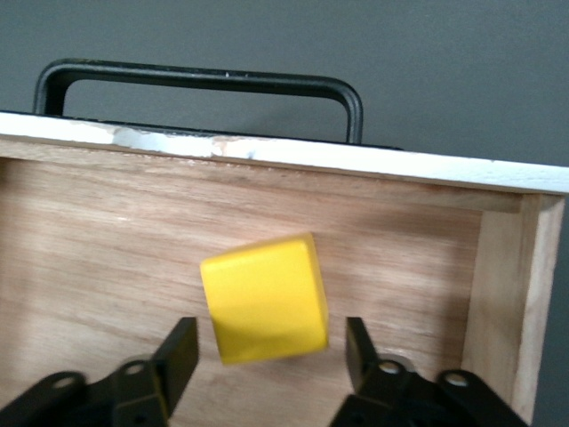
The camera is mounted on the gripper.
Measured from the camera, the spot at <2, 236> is 21.3 cm away.
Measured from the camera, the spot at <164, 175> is 20.0 cm away.
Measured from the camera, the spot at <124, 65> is 16.8 cm away.
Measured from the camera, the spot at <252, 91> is 16.8 cm away.
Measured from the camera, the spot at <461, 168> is 11.5 cm away.
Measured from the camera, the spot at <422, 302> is 19.2 cm away.
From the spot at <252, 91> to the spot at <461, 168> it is 10.3 cm.
